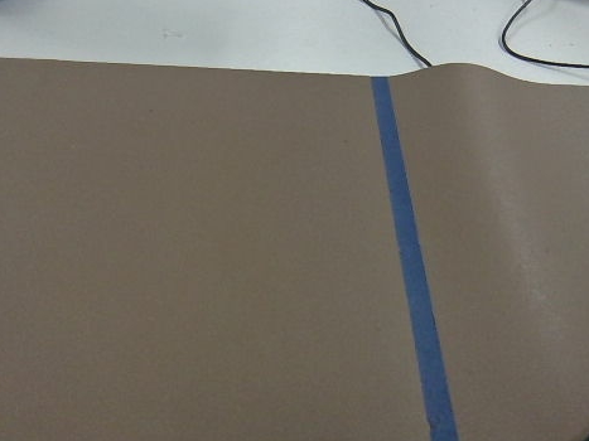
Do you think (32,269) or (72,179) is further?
(72,179)

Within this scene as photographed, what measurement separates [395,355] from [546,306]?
0.240 feet

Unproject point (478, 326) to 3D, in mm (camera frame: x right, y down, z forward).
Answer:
(77, 44, 242)

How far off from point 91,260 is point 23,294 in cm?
2.9

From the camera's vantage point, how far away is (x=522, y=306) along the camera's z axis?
249mm

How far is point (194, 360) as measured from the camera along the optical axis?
22.8 cm

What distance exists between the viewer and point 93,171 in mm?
290

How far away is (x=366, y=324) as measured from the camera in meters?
0.241

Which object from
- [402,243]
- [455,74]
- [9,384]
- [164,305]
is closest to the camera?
[9,384]

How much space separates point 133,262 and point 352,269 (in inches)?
3.75

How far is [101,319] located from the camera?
238 millimetres

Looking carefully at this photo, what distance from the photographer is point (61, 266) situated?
0.254m

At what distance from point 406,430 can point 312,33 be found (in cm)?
44.5

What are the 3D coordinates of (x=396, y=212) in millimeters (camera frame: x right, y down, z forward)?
(49, -4, 282)

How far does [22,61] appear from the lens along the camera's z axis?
1.126 ft

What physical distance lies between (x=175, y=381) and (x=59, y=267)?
0.245ft

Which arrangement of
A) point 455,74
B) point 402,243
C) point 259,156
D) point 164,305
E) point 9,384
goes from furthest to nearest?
point 455,74
point 259,156
point 402,243
point 164,305
point 9,384

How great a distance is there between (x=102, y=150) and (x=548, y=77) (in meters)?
0.434

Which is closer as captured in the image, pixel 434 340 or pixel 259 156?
pixel 434 340

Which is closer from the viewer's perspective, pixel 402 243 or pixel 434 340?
pixel 434 340

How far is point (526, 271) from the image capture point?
10.32 inches

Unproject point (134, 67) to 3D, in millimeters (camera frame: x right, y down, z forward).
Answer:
(-93, -89, 346)

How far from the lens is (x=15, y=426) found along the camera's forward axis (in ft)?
0.687
